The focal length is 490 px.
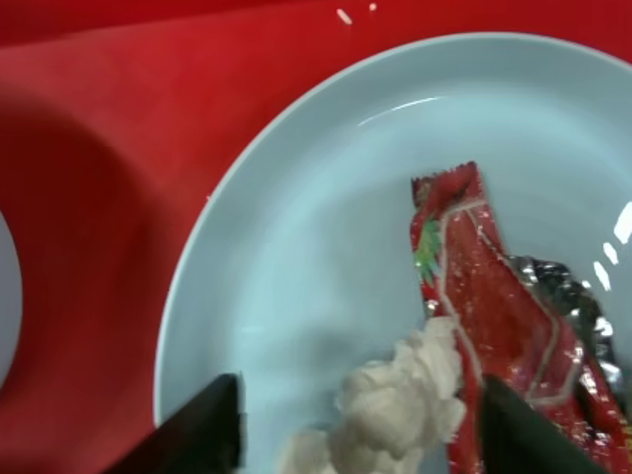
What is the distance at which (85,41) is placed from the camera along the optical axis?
0.145 meters

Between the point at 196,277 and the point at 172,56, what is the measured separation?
2.56 inches

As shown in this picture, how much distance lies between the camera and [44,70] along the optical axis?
0.143 metres

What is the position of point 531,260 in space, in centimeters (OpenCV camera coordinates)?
(6.6, 0.7, 14.3)

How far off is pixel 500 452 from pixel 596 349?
8.0 centimetres

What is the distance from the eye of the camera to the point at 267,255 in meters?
0.145

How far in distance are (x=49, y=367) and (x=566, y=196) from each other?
0.528 ft

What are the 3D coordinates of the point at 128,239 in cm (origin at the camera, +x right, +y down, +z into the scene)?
(-5.2, 0.1, 14.3)

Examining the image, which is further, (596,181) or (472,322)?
(596,181)

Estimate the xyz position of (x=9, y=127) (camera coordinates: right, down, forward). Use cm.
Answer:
(-8.4, -3.0, 14.2)

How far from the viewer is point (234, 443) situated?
0.300ft

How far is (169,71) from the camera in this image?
0.146 m

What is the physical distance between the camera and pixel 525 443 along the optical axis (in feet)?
0.213

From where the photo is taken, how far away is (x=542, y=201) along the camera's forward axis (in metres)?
0.151

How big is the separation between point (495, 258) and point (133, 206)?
0.104m

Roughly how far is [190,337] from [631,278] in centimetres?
13.9

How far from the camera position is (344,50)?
150 mm

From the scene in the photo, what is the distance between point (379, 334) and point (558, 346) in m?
0.051

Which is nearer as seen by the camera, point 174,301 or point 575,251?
point 174,301

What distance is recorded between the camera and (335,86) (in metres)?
0.137
